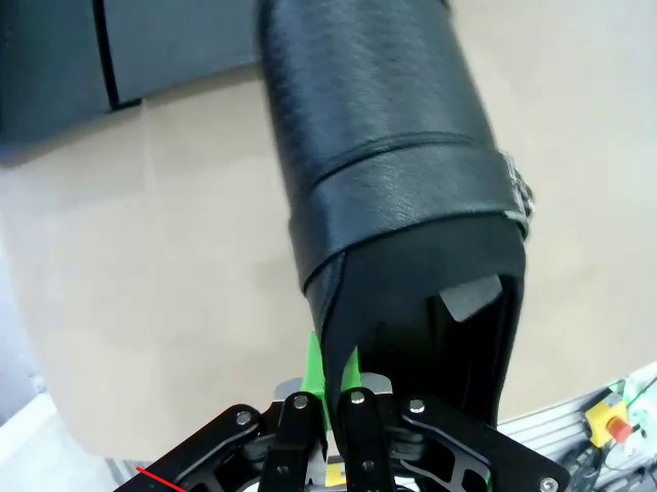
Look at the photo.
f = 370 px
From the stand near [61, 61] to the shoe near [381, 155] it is three hundred five millimetres.
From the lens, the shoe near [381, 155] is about ninety-two millimetres away.
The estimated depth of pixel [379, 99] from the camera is ninety-four millimetres.
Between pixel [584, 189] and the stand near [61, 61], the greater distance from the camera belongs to pixel [584, 189].
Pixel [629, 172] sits three hundred twenty-two millimetres from the camera.
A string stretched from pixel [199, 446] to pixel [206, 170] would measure two hundred seventy-four millimetres.
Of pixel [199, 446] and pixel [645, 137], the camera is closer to pixel [199, 446].
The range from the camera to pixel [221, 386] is three hundred fifty-seven millimetres.
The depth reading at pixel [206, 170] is three hundred nineteen millimetres.
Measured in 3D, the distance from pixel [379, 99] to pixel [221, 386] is three hundred forty-three millimetres.
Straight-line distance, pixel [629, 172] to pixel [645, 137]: fifty-six millimetres.
